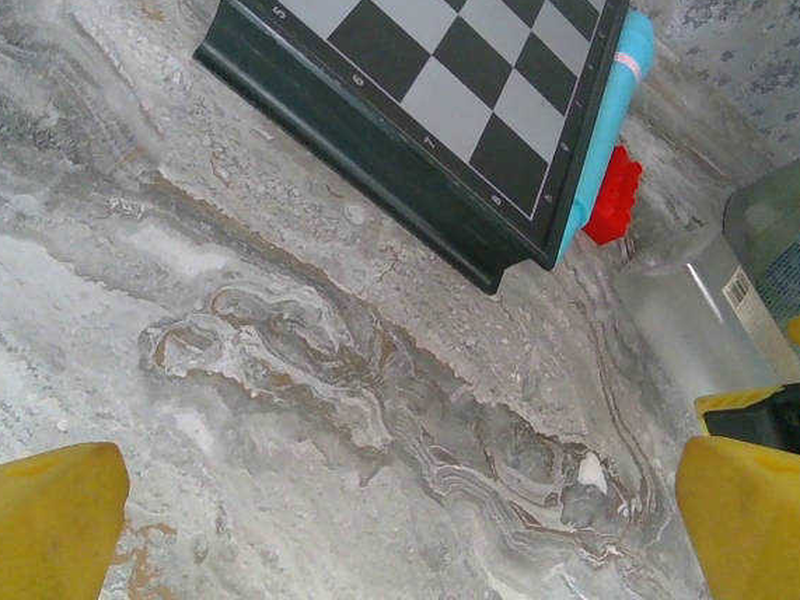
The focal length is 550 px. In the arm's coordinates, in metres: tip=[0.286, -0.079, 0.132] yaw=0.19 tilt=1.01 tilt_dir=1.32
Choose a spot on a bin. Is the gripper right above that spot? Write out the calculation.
Bin: at (776, 201)
Going straight down, the gripper lands at: (205, 491)
Gap right in the picture ≈ 0.387 m
Gap up in the picture ≈ 0.210 m
Picture right, in the arm's axes = (cos(yaw), sin(yaw)) = (cos(0.19), sin(0.19)) = (0.982, 0.189)
Picture up, in the arm's axes = (-sin(yaw), cos(yaw)) = (-0.189, 0.982)
Move = gap right × picture right + gap up × picture up = 0.387 × (0.982, 0.189) + 0.210 × (-0.189, 0.982) = (0.340, 0.279) m
Goal = tip + move = (0.286, -0.079) + (0.340, 0.279) = (0.626, 0.200) m
Length of the move = √(0.340² + 0.279²) = 0.440 m
Lined up (within 0.02 m)? 0.440 ≥ 0.02, so no
